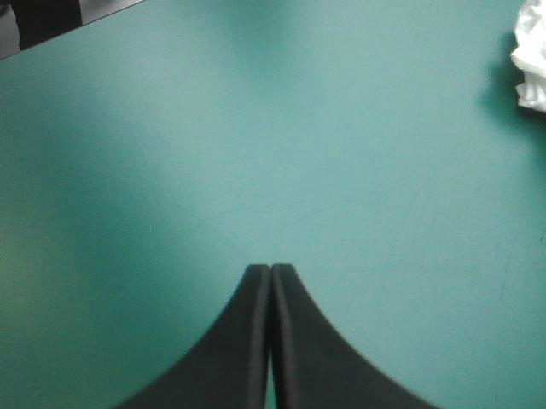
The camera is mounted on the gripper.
- I'd like the distance from the camera to the spot at pixel (266, 236).
Options: 205 mm | 444 mm | 302 mm
- 444 mm
- How do the spot at pixel (252, 267) and the spot at pixel (254, 175) compare, which is closer to the camera?
Options: the spot at pixel (254, 175) | the spot at pixel (252, 267)
- the spot at pixel (252, 267)
- distance from camera to the spot at pixel (278, 77)?
Options: 122 mm | 58 mm | 253 mm | 526 mm
- 526 mm
